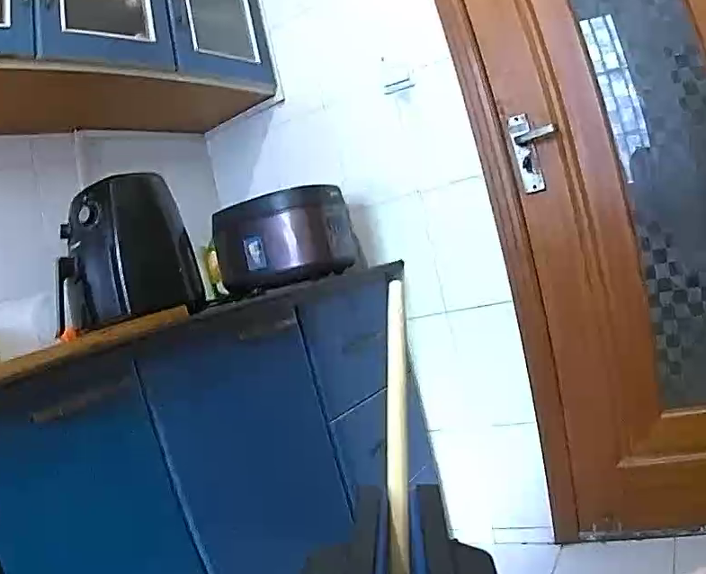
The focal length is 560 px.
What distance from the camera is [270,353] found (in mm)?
946

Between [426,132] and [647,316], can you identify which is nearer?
[647,316]

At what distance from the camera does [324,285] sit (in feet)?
3.558

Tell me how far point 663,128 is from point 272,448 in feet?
3.337

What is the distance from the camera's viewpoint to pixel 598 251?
1.124 m

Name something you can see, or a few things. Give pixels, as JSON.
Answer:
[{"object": "thin wooden stick", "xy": [397, 404]}]

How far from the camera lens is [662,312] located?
1.068 meters

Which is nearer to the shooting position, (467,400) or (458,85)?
(458,85)

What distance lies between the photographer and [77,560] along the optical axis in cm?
55.7

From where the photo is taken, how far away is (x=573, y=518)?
122.0cm

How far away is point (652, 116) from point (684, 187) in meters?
0.168

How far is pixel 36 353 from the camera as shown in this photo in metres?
0.578

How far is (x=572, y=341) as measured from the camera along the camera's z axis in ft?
3.857

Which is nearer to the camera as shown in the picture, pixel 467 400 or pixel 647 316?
pixel 647 316

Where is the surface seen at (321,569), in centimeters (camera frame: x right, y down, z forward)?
(-0.6, 5.1, 9.0)

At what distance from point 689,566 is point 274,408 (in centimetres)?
98.2

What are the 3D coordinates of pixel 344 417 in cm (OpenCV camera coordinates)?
(-1.9, 26.1, 109.0)

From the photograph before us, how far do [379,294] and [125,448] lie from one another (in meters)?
0.763
